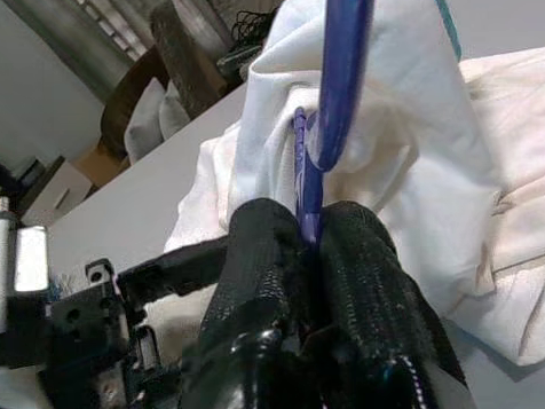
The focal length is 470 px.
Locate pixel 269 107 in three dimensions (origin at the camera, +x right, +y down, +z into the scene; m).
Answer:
(-0.001, -0.038, 0.182)

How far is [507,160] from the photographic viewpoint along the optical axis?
0.256 metres

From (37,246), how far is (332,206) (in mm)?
150

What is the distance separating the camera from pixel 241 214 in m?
0.088

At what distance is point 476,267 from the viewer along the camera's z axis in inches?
8.63

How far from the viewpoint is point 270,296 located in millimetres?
65

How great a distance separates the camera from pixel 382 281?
68 mm

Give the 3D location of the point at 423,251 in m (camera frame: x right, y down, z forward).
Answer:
(0.074, 0.023, 0.229)

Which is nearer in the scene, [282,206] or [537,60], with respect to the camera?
[282,206]

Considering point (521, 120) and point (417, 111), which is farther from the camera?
point (521, 120)

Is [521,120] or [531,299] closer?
[531,299]

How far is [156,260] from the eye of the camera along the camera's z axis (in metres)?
0.263

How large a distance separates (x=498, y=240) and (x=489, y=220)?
0.016 meters

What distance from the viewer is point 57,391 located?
0.221 metres

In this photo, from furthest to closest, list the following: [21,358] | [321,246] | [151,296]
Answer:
[151,296] → [21,358] → [321,246]

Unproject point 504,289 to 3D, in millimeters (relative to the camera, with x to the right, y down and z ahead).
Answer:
(109, 40, 219)

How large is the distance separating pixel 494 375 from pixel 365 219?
164mm

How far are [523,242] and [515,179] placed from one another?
0.040 meters

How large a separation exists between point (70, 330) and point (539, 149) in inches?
10.29

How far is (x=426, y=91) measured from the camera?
193 mm

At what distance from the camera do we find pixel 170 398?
247mm

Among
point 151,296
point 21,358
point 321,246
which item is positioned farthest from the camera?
point 151,296

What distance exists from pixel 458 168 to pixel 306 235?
0.155 metres
